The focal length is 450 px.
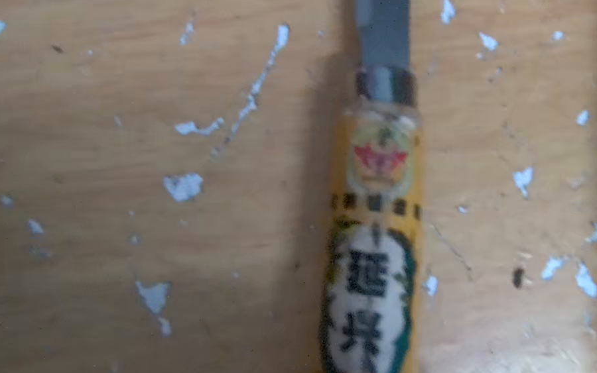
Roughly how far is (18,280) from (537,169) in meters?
0.129

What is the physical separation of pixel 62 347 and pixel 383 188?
0.082m

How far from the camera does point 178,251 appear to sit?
11.2 cm

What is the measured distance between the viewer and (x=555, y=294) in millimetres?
107

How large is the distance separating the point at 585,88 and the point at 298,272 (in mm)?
89

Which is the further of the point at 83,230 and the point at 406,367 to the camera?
the point at 83,230

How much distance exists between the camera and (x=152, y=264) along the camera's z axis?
4.40 inches

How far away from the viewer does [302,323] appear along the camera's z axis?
10.9cm

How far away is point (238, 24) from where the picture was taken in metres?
0.117

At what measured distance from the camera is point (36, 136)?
11.6cm

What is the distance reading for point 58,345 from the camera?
111 mm

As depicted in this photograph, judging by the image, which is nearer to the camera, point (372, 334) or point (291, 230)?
point (372, 334)

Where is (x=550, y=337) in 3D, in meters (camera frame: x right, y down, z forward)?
(0.065, 0.037, 0.106)

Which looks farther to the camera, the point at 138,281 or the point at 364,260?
the point at 138,281

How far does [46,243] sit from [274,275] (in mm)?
53

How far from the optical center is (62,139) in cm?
11.5

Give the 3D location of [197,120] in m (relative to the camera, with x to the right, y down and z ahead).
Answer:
(-0.024, -0.015, 0.115)

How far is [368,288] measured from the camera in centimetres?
9.0

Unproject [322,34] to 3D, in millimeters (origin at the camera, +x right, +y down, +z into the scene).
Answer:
(7, -36, 116)

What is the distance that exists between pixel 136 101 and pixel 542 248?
108mm
